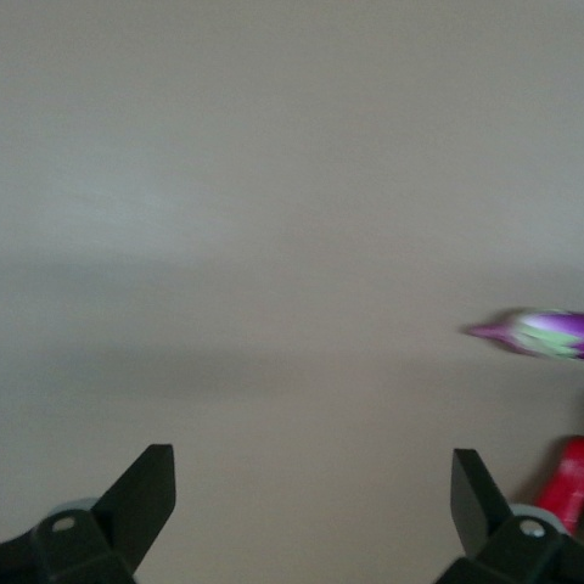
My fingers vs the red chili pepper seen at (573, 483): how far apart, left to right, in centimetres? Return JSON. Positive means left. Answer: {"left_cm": -19.0}
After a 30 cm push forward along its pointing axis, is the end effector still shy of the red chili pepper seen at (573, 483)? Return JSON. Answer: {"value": false}
